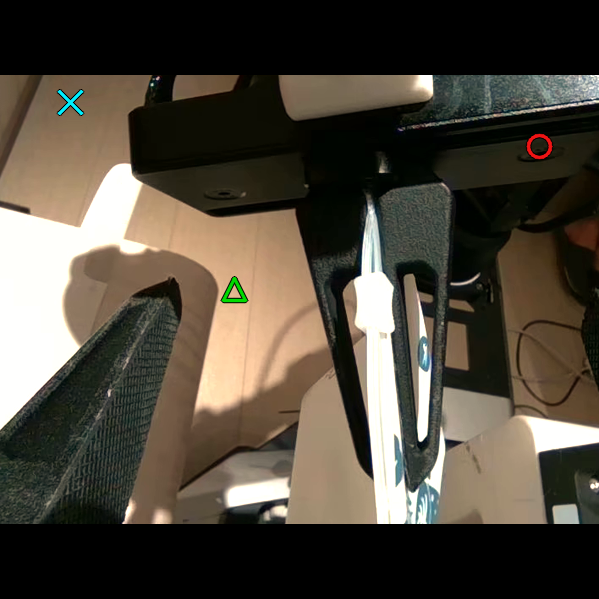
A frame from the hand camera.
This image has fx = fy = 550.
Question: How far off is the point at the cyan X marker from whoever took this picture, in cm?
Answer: Approximately 140.1 cm.

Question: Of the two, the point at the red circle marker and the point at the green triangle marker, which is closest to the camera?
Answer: The point at the red circle marker.

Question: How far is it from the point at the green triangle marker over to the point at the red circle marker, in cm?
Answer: Approximately 117.8 cm.

